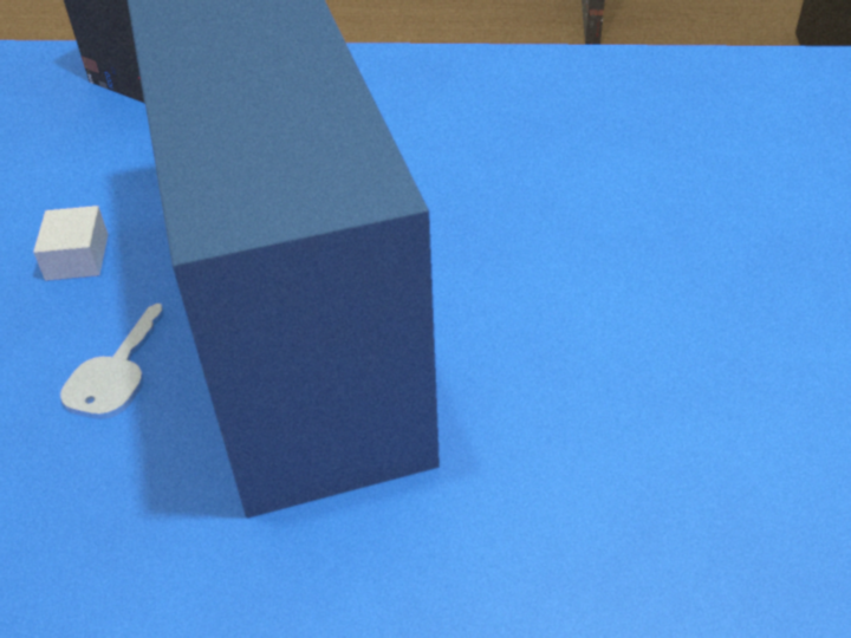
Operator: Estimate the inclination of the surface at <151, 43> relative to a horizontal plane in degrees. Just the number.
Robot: 0
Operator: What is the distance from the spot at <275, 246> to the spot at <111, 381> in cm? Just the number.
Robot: 15.2
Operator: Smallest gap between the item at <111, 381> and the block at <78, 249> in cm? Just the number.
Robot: 3.7
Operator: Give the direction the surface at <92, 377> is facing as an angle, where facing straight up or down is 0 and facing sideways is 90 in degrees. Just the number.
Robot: 0
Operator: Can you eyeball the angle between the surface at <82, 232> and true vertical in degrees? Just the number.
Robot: 90
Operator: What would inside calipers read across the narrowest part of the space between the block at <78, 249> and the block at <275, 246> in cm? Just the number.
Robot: 3.7
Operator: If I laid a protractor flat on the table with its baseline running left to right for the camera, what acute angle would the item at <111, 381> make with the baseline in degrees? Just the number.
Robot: 73
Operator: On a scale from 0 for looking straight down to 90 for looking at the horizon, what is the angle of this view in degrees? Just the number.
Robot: 46
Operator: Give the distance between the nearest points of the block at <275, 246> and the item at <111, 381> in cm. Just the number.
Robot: 1.7
